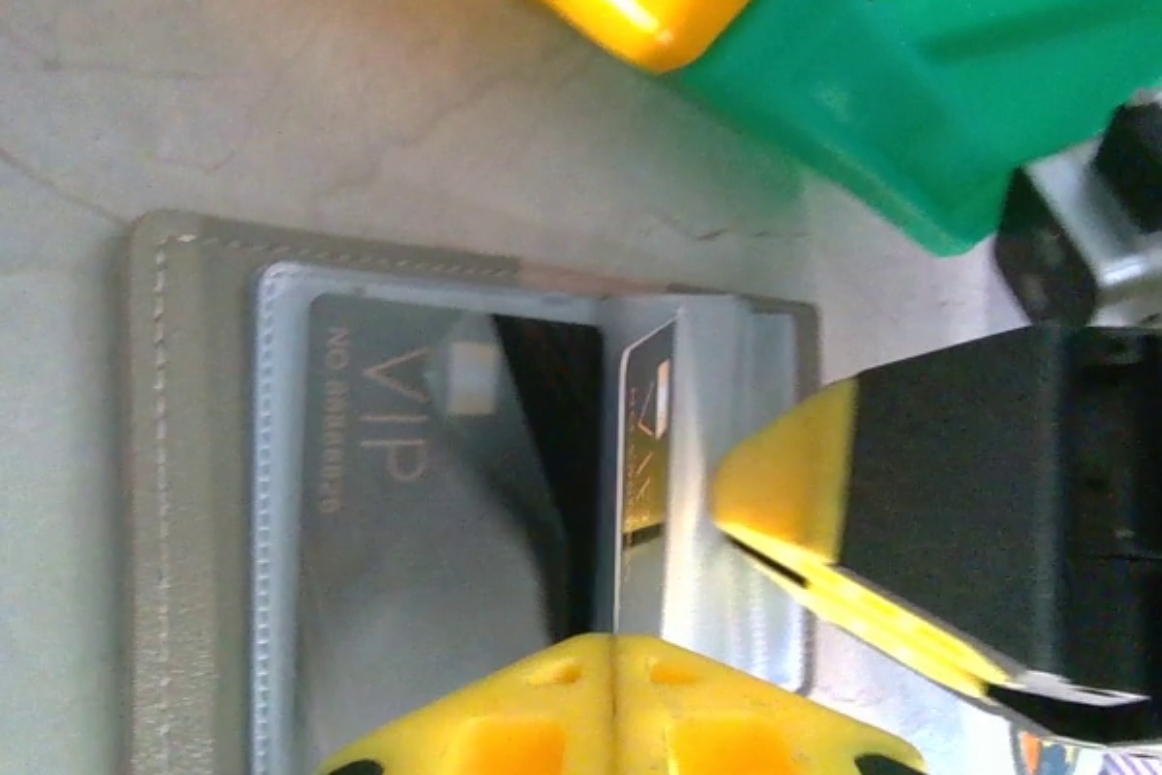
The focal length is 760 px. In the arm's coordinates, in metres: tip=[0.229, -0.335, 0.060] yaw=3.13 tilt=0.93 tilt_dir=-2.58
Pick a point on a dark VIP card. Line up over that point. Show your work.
Dark VIP card: pixel (416, 507)
Going straight down, the gripper lands at: (451, 625)
Offset right in the picture: about -0.006 m
Offset up in the picture: about 0.019 m
Picture right, in the arm's axes = (cos(yaw), sin(yaw)) = (cos(3.13), sin(3.13)) = (-1.000, 0.012)
Picture up, in the arm's axes = (-sin(yaw), cos(yaw)) = (-0.012, -1.000)
Move = offset right * picture right + offset up * picture up = -0.006 * (-1.000, 0.012) + 0.019 * (-0.012, -1.000) = (0.006, -0.019) m
New position = tip + move = (0.229, -0.335) + (0.006, -0.019) = (0.235, -0.354) m
Length of the move = sqrt(0.006^2 + (-0.019)^2) = 0.01992 m
Lined up to begin with (within 0.02 m)? 0.01992 < 0.02, so yes
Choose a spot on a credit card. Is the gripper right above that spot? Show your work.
Credit card: pixel (652, 435)
Going straight down, the gripper lands at: (451, 625)
Offset right in the picture: about 0.040 m
Offset up in the picture: about 0.027 m
Picture right, in the arm's axes = (cos(yaw), sin(yaw)) = (cos(3.13), sin(3.13)) = (-1.000, 0.012)
Picture up, in the arm's axes = (-sin(yaw), cos(yaw)) = (-0.012, -1.000)
Move = offset right * picture right + offset up * picture up = 0.040 * (-1.000, 0.012) + 0.027 * (-0.012, -1.000) = (-0.040, -0.027) m
New position = tip + move = (0.229, -0.335) + (-0.040, -0.027) = (0.189, -0.362) m
Length of the move = sqrt((-0.040)^2 + (-0.027)^2) = 0.048 m
Lined up (within 0.02 m)? 0.048 >= 0.02, so no
